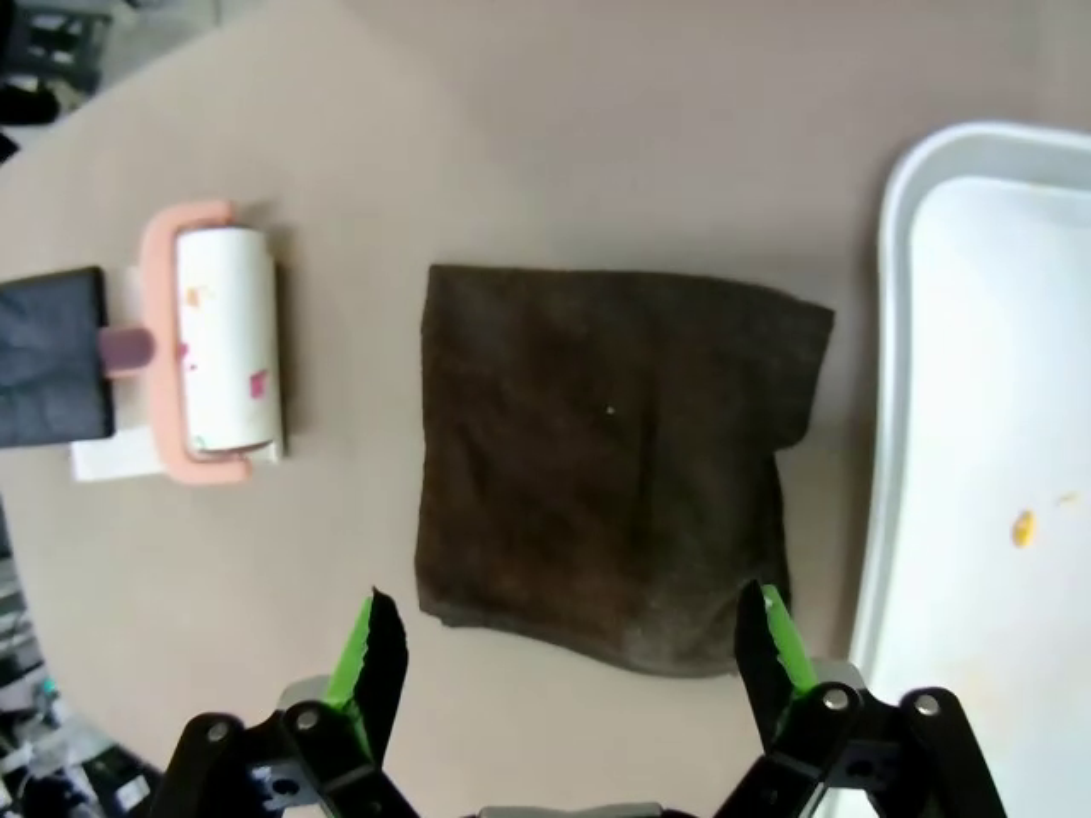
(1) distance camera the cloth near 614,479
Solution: about 25 cm
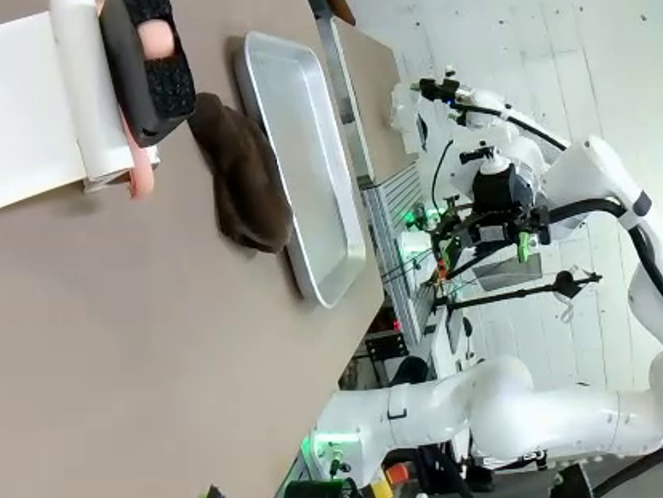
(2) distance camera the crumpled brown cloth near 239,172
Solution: about 57 cm
